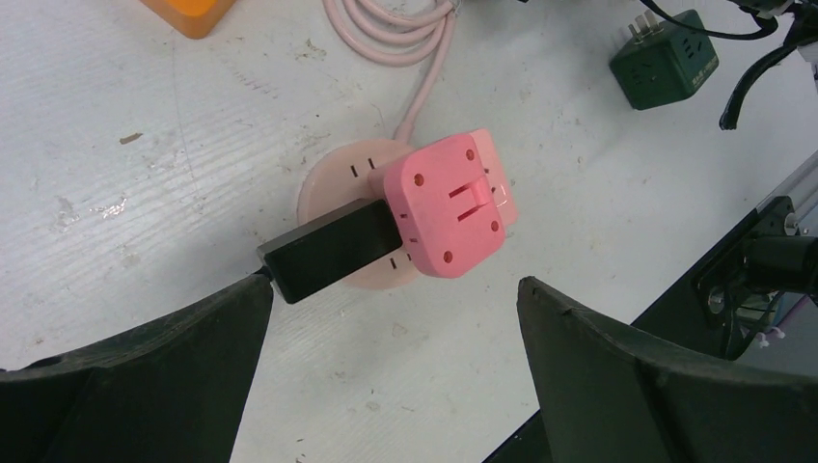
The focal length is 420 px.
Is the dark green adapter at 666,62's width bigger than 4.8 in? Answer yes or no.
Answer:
no
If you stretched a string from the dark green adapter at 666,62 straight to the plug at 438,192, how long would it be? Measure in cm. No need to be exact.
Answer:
28 cm
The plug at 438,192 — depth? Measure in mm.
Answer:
199 mm
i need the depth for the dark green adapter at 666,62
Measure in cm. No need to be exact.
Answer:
35 cm
